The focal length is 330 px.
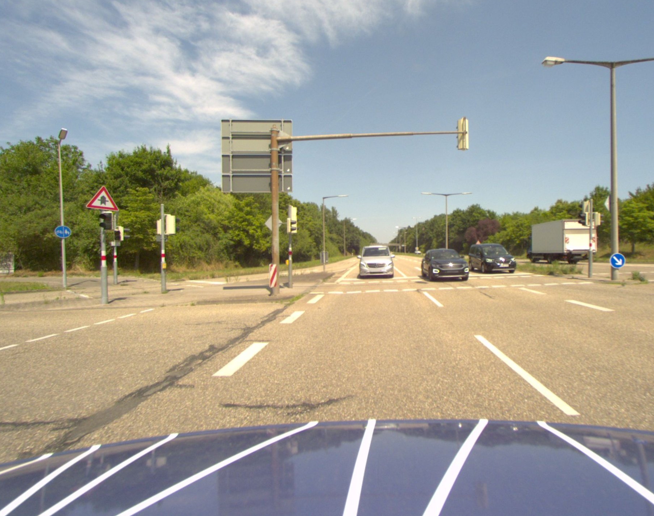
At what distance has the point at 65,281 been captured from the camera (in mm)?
22157

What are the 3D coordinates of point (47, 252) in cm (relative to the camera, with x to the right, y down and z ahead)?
(-1811, -35, 2478)

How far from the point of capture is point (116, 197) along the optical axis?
3169 cm

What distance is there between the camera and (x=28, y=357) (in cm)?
640

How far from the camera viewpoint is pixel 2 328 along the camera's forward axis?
9130mm

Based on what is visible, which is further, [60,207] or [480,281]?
[60,207]

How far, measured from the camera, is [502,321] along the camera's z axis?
23.0 ft

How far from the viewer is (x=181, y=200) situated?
38502 millimetres

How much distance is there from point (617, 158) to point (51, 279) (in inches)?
1227

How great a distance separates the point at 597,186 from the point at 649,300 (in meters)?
51.5

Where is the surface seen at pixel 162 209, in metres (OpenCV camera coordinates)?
(-13.55, -4.08, 30.21)

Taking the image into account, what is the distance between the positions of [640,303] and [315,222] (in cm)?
4700

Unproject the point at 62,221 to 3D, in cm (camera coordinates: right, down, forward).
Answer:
(-1718, -241, 2465)

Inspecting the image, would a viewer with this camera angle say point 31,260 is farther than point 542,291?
Yes

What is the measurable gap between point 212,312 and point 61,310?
5.36m

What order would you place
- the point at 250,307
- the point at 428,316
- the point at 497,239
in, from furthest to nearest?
the point at 497,239 > the point at 250,307 > the point at 428,316

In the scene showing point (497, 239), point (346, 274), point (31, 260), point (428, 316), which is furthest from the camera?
point (497, 239)

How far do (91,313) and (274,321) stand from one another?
622 centimetres

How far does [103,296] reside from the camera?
15311mm

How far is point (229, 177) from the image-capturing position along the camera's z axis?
12.7 meters

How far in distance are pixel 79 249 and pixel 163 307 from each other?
20.2 meters

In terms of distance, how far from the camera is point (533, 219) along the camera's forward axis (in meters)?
50.2

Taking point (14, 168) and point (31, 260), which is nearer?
point (31, 260)
